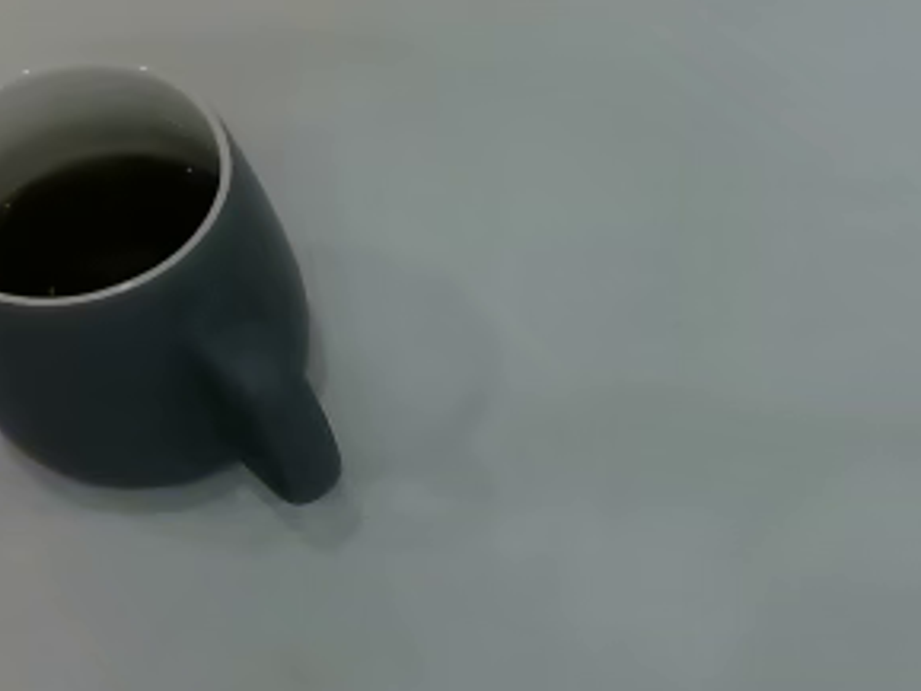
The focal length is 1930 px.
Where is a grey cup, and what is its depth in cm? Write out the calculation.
Pixel: (116, 320)
Edges: (69, 71), (155, 486)
Apparent span = sqrt((155 - 69)^2 + (486 - 71)^2) = 424 px
Physical span ≈ 11.4 cm
Distance = focal length * physical span / apparent span = 1930 * 11.4 / 424 = 51.9 cm
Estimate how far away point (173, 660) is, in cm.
52.0
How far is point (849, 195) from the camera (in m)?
0.602
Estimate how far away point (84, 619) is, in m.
0.526
